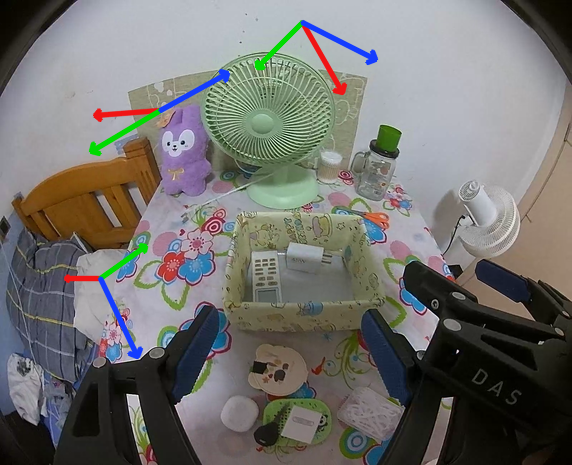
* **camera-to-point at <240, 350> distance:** 29.3 centimeters
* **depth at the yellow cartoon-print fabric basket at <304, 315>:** 24.5 centimeters
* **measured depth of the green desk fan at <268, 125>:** 28.8 centimeters
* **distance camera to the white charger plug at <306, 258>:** 34.1 centimeters
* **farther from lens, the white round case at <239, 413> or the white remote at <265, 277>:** the white remote
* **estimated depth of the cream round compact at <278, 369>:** 27.1 centimeters
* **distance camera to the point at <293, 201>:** 47.9 centimeters
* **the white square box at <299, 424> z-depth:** 20.5 centimeters
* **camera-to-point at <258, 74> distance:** 22.8 centimeters
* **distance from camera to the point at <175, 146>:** 41.3 centimeters
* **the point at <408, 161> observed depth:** 58.3 centimeters
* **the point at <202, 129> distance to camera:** 41.7 centimeters
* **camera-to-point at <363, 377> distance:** 27.1 centimeters
